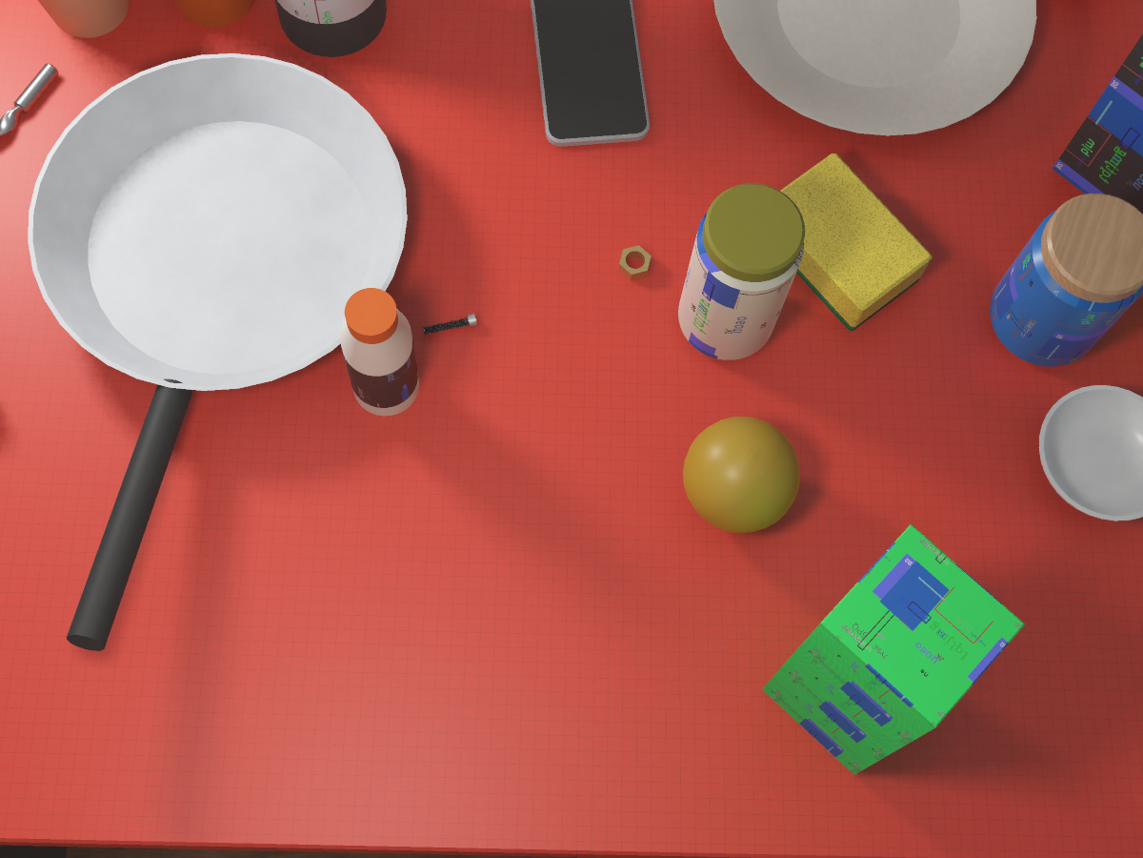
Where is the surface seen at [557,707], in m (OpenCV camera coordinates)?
(-0.008, 0.169, 0.933)

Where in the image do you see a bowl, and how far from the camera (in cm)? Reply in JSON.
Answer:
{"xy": [1096, 451], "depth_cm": 99.7}

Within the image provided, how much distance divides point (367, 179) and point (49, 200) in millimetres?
204

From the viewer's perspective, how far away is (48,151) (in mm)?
1046

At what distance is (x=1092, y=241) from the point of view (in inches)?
36.34

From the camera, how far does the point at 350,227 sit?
40.57 inches

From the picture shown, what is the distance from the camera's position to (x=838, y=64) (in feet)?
3.567

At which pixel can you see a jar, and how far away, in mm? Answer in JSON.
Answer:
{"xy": [741, 271], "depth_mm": 889}

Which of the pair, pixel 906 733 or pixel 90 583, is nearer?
pixel 906 733

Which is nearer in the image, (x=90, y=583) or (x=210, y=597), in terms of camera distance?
(x=90, y=583)

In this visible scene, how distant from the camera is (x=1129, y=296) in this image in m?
0.925

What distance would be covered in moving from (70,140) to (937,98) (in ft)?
1.924

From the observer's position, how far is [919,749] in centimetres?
93.3

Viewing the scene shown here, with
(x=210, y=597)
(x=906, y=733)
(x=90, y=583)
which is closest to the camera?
(x=906, y=733)

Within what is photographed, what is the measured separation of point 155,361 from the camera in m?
0.988

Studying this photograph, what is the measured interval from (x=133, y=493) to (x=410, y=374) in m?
0.179

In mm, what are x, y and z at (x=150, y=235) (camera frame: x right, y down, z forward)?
(-280, -128, 1023)

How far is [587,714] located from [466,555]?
12.4 cm

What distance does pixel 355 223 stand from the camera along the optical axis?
1.032 metres
